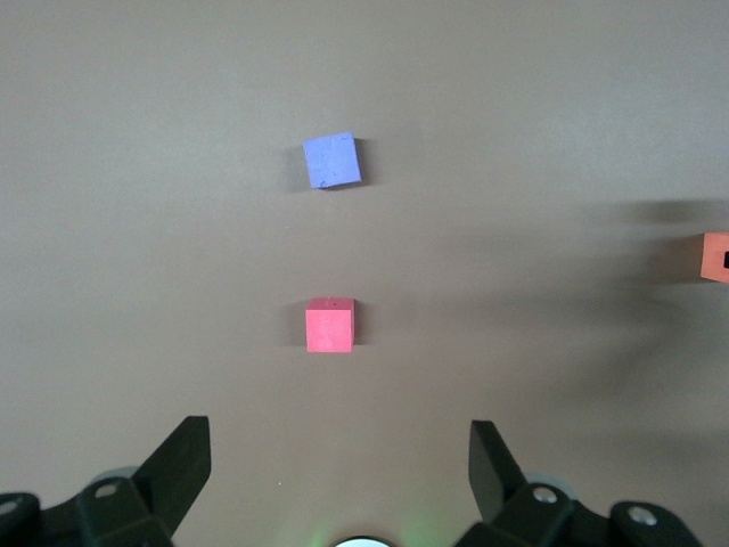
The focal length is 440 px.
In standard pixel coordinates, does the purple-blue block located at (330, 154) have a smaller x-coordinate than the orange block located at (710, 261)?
yes
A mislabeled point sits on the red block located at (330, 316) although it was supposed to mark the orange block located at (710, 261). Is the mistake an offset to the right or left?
left
